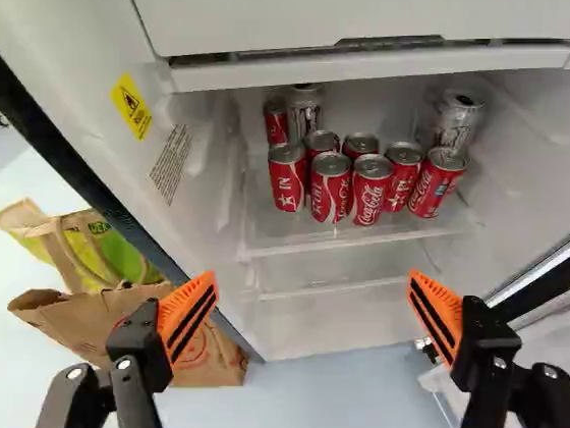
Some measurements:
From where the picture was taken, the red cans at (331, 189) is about 33.4 cm away.
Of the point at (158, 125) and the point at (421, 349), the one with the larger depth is the point at (421, 349).
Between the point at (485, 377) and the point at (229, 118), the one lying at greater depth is the point at (229, 118).
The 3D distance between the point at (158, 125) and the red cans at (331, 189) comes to 21.4 cm.
